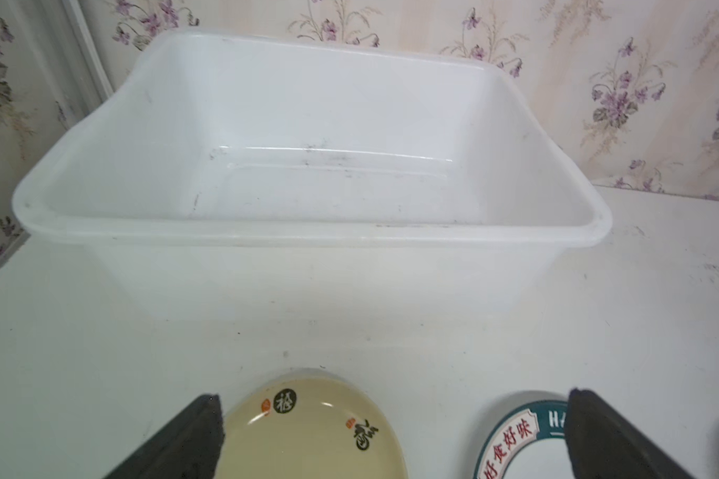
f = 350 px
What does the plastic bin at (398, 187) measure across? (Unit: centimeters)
41.4 centimeters
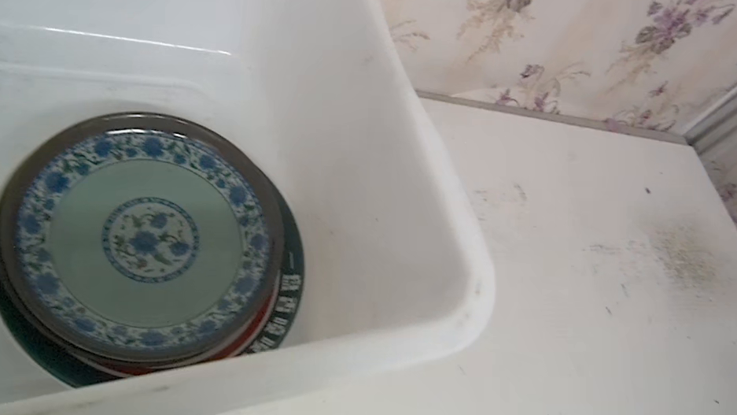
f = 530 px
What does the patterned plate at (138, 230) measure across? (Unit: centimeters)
15.2 centimeters
